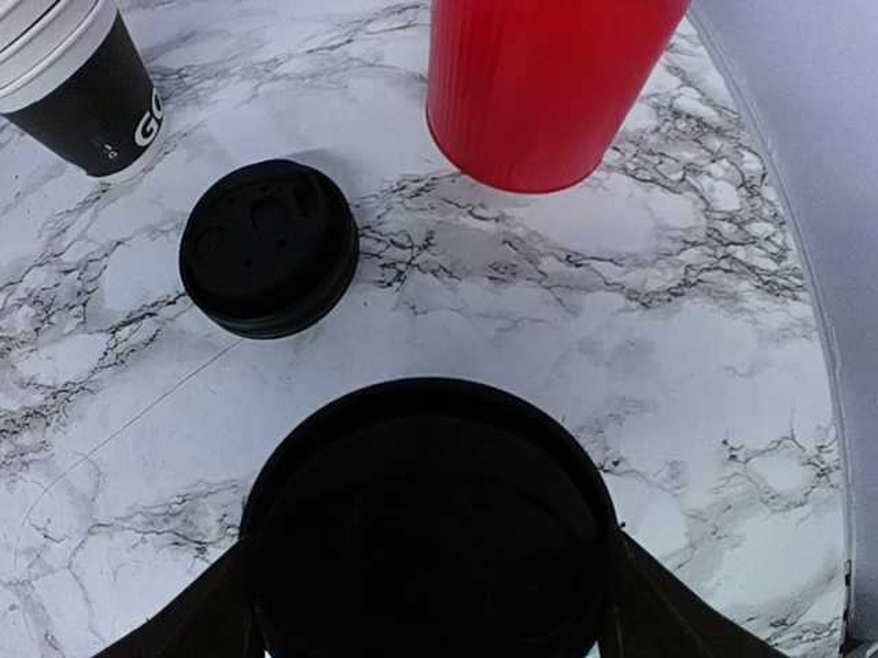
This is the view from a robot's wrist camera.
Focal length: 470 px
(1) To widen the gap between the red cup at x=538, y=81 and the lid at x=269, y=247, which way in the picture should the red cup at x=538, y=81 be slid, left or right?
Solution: Right
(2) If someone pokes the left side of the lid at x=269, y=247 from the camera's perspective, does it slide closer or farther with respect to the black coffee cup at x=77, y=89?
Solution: Farther
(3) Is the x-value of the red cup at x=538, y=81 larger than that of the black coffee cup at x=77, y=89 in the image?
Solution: Yes
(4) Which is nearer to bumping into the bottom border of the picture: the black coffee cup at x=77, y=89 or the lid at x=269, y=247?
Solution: The lid
